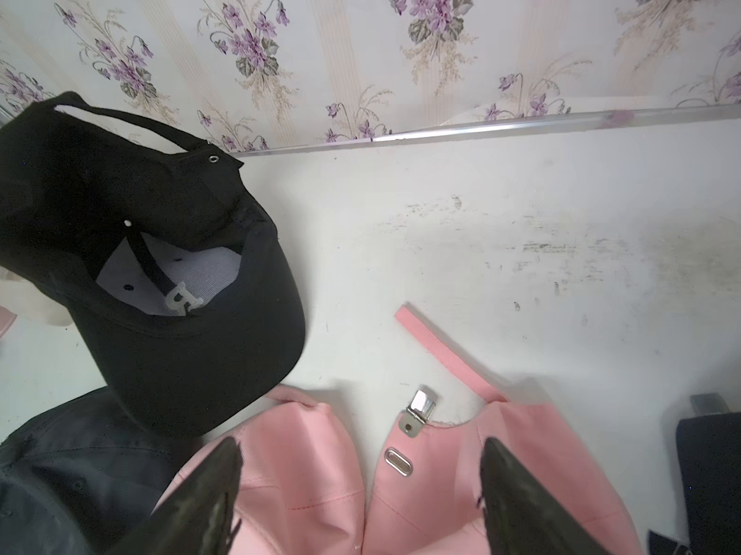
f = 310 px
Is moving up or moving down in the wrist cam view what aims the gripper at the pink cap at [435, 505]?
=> down
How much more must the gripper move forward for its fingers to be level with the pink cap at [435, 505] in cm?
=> 7.5
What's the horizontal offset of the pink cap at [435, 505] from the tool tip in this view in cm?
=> 6.0 right
